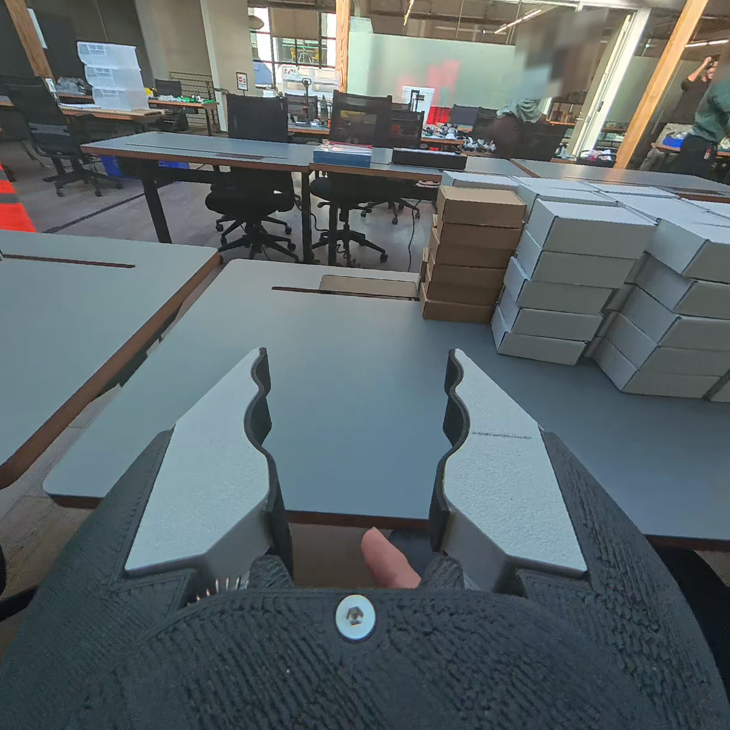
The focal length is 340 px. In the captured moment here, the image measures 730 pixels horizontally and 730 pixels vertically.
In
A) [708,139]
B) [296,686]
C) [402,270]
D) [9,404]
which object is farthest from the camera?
[708,139]

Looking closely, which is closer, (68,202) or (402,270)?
(402,270)

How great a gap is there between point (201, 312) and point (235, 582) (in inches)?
30.64

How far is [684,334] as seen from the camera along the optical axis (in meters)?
0.560

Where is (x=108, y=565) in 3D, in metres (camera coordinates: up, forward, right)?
(-0.036, 0.058, -0.045)

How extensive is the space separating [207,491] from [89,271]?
986 mm

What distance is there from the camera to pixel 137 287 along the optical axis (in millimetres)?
766

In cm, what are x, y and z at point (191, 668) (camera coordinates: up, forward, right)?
(-4.0, 4.3, -2.3)

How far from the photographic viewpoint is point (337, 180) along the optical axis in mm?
2075

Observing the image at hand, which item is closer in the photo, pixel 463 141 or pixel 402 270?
pixel 402 270

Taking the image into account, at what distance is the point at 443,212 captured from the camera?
2.236 feet

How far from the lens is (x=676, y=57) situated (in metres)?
5.231

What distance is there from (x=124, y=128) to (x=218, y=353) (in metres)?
4.885

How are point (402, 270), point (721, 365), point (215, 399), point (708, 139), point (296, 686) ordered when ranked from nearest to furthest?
point (296, 686) → point (215, 399) → point (721, 365) → point (402, 270) → point (708, 139)

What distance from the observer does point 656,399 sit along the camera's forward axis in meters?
0.635

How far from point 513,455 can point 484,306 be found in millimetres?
762

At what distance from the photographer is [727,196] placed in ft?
5.947

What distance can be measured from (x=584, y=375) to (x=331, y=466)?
1.759 ft

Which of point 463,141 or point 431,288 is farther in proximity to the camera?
point 463,141

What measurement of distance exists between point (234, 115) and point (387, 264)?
1.516m

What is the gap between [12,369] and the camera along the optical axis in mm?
528

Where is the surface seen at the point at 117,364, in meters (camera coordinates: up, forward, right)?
(0.000, 0.586, -0.427)

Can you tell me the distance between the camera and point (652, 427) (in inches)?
22.77
